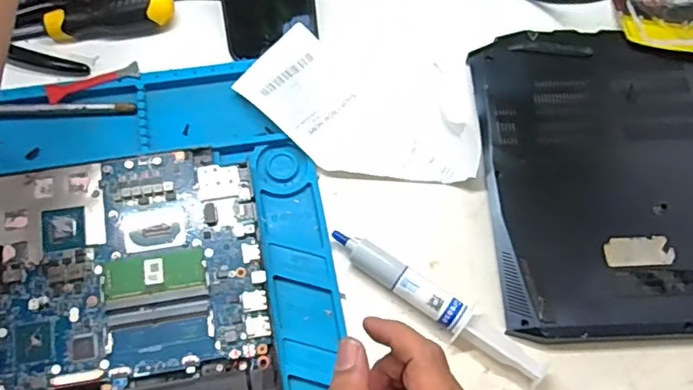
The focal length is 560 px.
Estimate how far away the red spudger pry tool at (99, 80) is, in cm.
45.1
